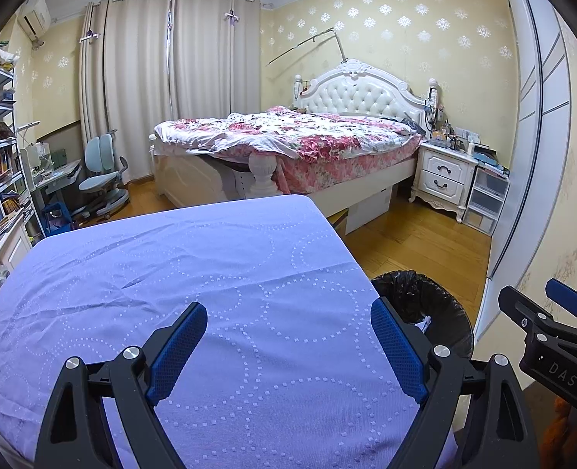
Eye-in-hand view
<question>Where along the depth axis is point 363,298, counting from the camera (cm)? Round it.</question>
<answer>~25 cm</answer>
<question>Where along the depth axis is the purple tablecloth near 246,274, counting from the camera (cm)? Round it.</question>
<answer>~30 cm</answer>
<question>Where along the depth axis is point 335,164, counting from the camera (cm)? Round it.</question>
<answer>~103 cm</answer>
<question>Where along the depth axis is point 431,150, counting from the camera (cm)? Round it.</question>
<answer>~161 cm</answer>
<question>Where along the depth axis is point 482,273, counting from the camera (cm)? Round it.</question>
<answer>~110 cm</answer>
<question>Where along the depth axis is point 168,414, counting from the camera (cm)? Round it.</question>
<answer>~14 cm</answer>
